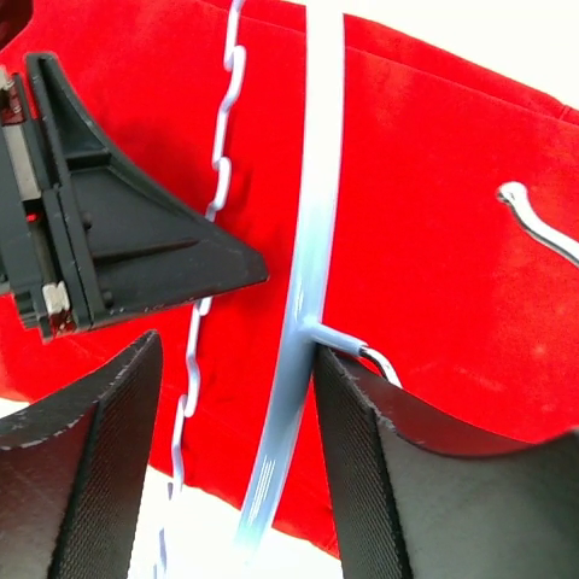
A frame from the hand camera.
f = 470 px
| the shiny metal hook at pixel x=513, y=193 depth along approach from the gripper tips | 7.1 centimetres |
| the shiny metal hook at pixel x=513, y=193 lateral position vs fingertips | right by 11.3 centimetres |
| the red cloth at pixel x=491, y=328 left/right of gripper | right |
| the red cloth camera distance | 19.1 centimetres |
